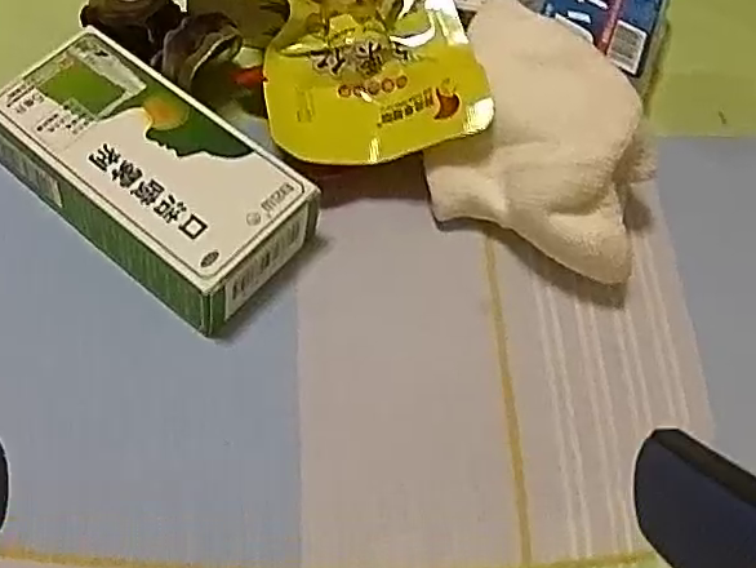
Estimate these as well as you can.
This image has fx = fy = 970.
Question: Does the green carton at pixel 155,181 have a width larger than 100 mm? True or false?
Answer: false

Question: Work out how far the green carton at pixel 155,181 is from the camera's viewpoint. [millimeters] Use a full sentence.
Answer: From the lens, the green carton at pixel 155,181 is about 317 mm away.

